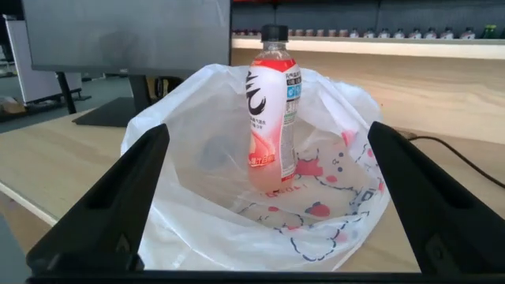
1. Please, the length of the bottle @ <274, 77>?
around 20.0 centimeters
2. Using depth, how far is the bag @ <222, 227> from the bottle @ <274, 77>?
around 16.4 centimeters
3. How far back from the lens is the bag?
around 25.3 centimeters
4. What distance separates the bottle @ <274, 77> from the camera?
around 28.2 centimeters
